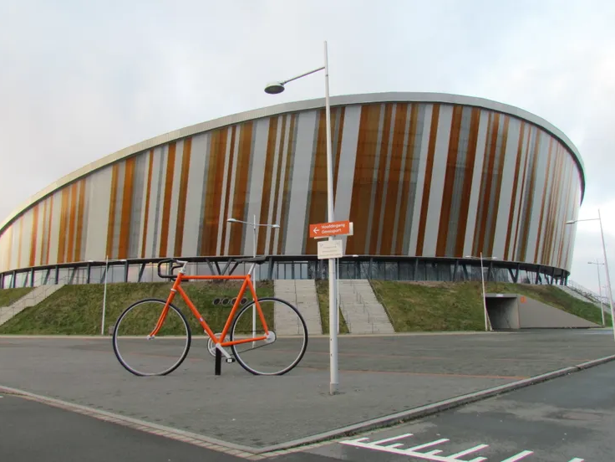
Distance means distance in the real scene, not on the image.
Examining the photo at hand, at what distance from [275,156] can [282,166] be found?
1.43 metres

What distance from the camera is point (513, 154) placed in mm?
53737

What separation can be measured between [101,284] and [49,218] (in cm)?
1792

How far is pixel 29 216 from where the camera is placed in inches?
2700

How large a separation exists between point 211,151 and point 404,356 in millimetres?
39860

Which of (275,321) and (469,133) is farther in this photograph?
(469,133)

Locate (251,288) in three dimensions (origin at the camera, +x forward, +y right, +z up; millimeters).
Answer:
(11128, -1310, -1350)

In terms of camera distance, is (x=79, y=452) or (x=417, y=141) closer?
(x=79, y=452)

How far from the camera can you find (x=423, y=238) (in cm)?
5141

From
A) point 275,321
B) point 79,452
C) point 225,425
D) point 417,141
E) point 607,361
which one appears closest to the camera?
point 79,452

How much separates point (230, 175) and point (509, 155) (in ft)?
103

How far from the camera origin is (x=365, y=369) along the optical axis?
13.2 metres

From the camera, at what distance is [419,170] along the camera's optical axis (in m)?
50.3

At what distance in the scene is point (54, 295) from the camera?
50.2 m

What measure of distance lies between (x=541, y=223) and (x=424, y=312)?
2567 centimetres

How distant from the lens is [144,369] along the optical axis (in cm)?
1201

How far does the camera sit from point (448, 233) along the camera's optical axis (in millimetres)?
51909

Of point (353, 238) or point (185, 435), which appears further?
point (353, 238)

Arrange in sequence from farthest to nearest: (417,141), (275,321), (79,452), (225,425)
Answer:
(417,141)
(275,321)
(225,425)
(79,452)

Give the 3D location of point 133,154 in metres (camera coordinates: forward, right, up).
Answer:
(55.54, -20.51, 9.01)

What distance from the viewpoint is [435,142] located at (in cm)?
5038

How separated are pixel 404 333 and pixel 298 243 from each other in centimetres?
1713

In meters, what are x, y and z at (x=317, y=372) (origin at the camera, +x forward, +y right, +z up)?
(12.34, 0.25, -3.69)
